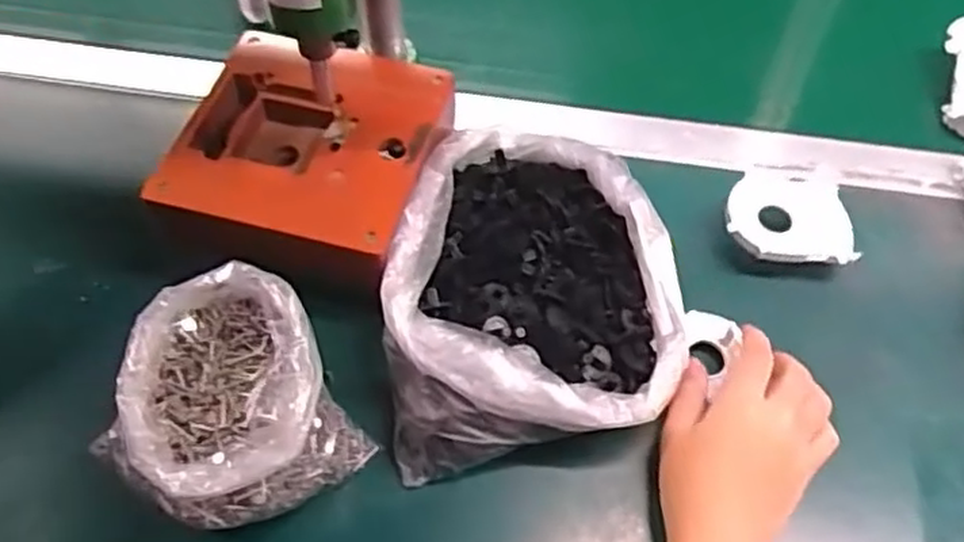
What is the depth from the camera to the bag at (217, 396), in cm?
43.4
